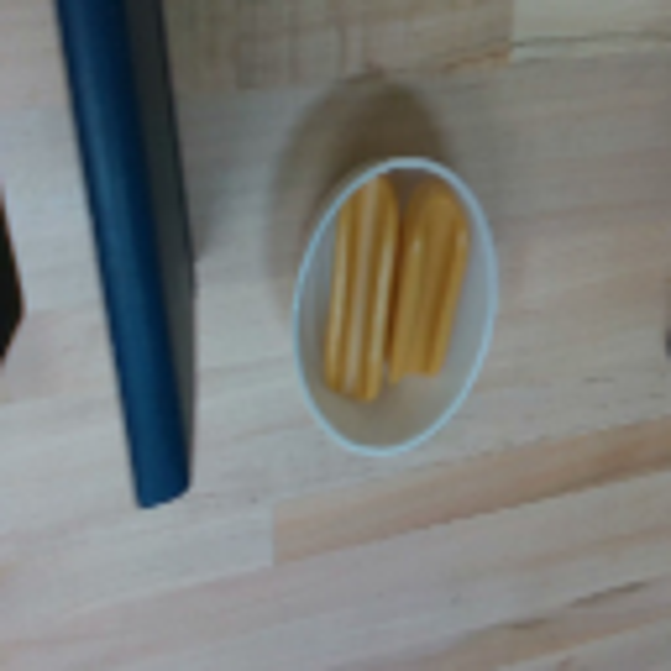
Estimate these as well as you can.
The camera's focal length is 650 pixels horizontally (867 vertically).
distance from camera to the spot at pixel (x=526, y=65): 14 in
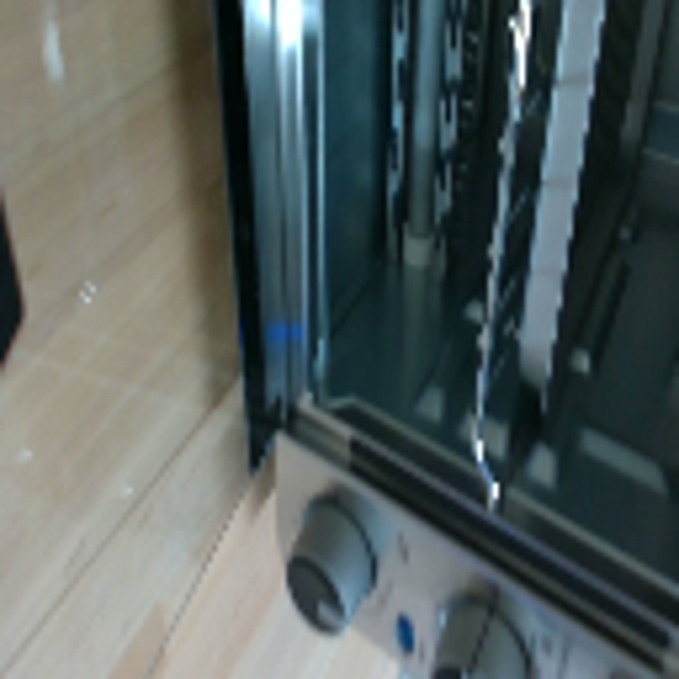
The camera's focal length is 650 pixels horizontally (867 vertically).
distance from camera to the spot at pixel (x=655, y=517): 9 in
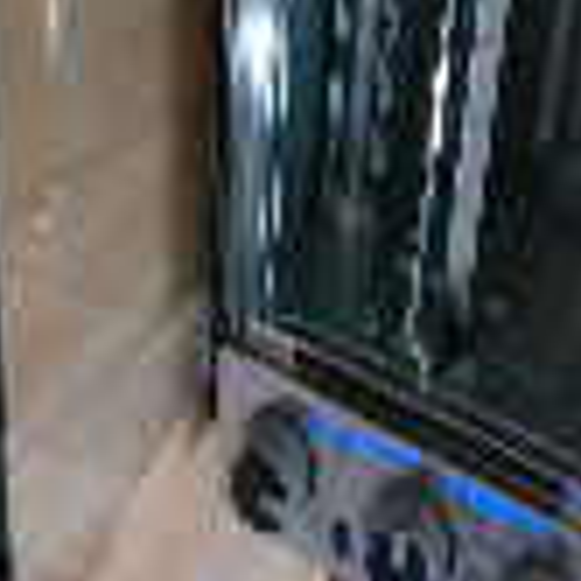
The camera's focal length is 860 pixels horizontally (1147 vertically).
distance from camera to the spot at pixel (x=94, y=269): 12 in
